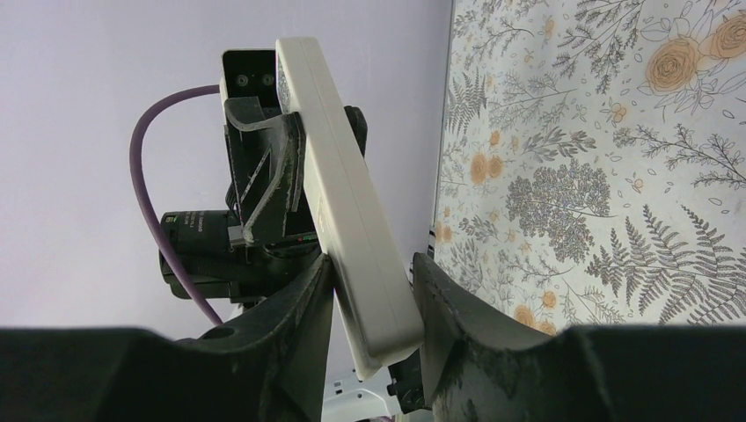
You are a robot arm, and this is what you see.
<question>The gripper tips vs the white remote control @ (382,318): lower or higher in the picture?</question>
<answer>higher</answer>
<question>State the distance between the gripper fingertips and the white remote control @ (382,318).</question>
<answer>~3.5 centimetres</answer>
